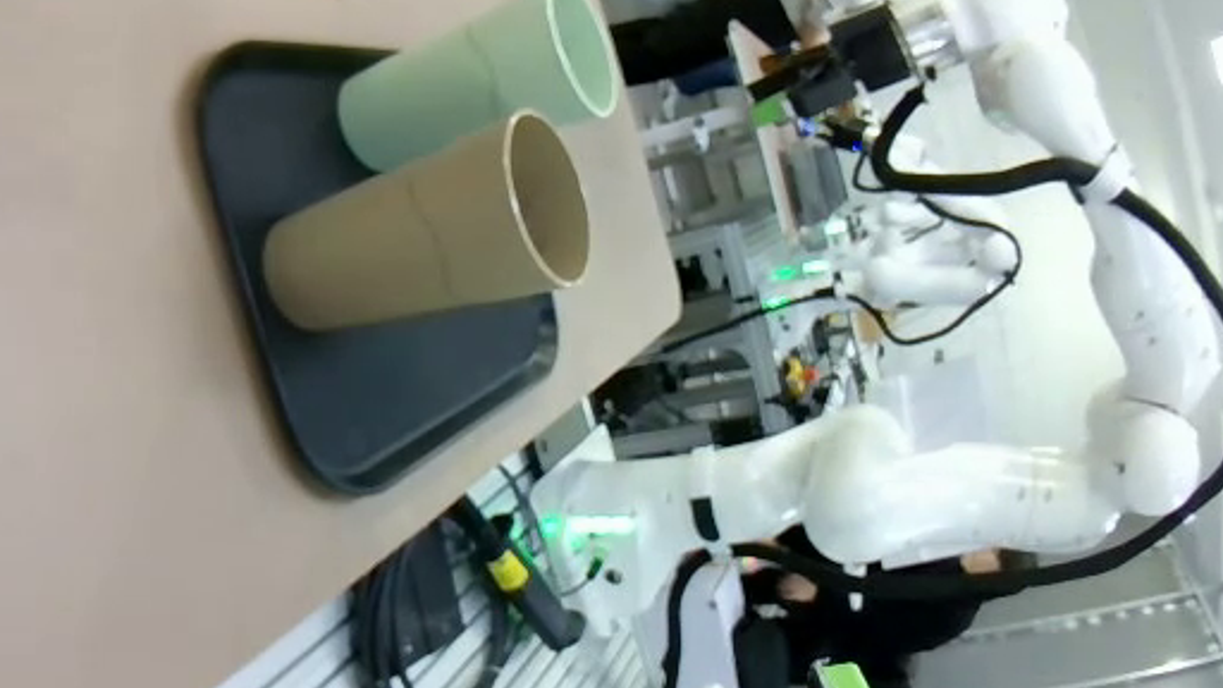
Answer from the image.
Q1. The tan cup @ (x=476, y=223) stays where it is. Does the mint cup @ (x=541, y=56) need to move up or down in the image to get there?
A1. down

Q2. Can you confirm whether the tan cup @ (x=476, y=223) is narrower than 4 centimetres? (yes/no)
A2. No

